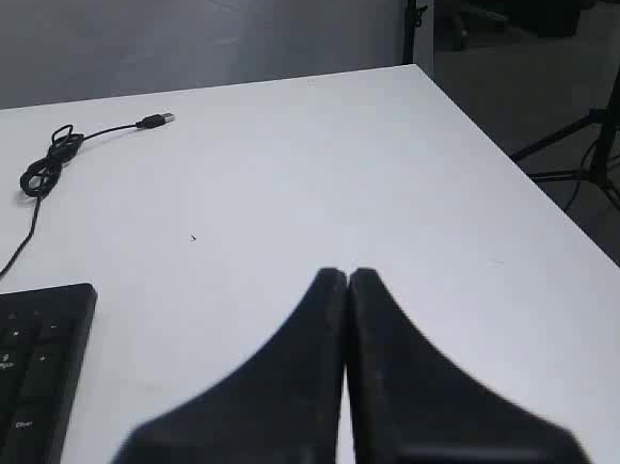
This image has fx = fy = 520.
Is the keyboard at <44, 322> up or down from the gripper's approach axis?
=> down
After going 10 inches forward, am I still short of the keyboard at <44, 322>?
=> no
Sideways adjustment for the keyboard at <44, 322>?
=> 6.3 inches to the left
